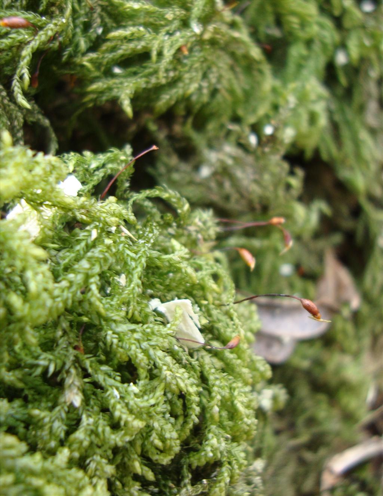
**Question:** Tell me how far it is between the reddish seta stalk at (302, 300) and the white flake on moss at (186, 321). Answer in a sentence.
**Answer:** The estimated distance from the white flake on moss at (186, 321) to the reddish seta stalk at (302, 300) is 0.015m.

